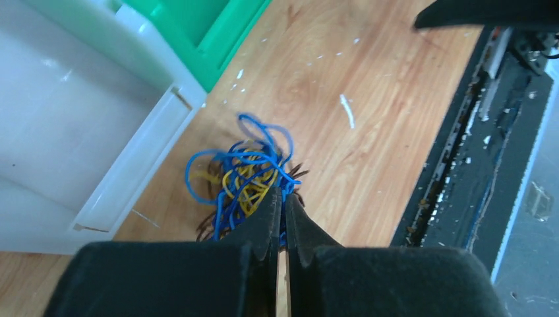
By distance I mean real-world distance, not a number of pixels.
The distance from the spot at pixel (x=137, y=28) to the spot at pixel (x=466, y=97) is 35.6 cm.
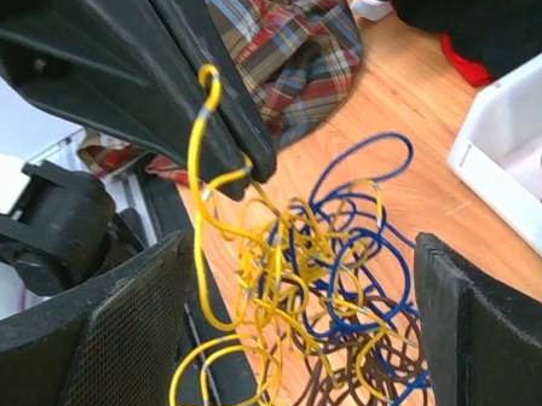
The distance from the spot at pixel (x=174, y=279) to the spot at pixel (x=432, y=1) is 51.4 cm.
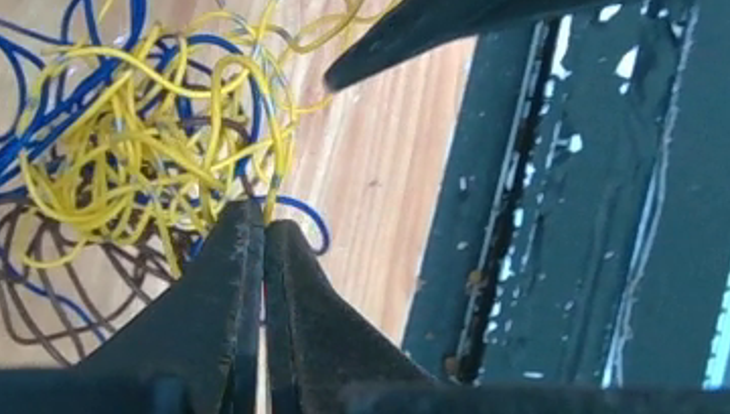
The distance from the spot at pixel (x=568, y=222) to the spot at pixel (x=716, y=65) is 10.4 cm.
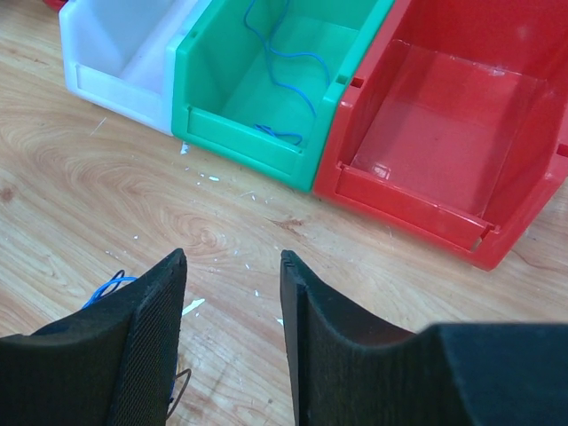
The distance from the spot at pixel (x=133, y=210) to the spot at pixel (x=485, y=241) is 25.4 cm.
